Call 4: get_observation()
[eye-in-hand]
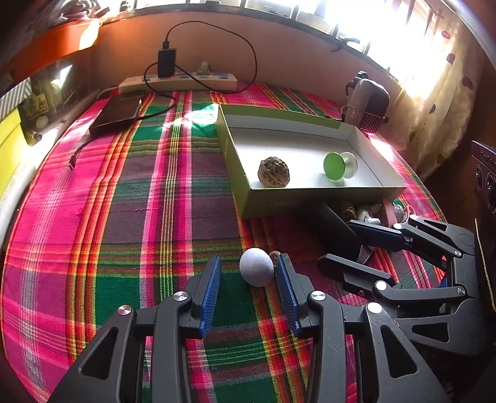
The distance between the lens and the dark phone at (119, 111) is 213 mm.
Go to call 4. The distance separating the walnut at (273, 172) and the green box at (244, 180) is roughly 38 mm.
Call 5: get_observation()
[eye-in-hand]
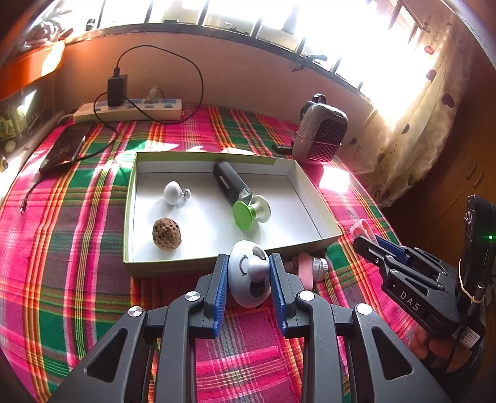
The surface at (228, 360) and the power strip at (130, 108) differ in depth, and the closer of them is the surface at (228, 360).
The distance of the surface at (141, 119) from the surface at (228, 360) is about 419 mm.
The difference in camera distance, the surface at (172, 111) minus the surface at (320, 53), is -52 mm.
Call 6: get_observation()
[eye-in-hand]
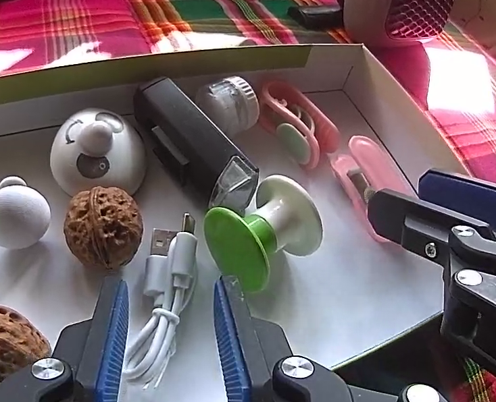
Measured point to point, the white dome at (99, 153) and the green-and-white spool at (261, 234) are 69 mm apart.
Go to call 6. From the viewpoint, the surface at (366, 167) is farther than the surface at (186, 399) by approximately 51 mm.
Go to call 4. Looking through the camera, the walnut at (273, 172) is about 161 mm away.
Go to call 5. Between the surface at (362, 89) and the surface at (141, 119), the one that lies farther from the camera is the surface at (362, 89).
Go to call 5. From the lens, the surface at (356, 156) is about 686 mm away.
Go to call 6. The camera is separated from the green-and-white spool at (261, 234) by 142 mm.
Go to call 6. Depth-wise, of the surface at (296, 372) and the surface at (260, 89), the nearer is the surface at (296, 372).
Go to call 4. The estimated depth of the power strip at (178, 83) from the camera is 303 mm.
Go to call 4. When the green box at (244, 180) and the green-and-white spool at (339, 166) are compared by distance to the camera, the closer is the green box.
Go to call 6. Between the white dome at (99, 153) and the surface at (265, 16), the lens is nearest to the white dome at (99, 153).
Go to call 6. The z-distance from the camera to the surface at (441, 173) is 169 mm.
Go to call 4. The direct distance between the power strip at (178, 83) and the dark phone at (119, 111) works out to 148 mm.
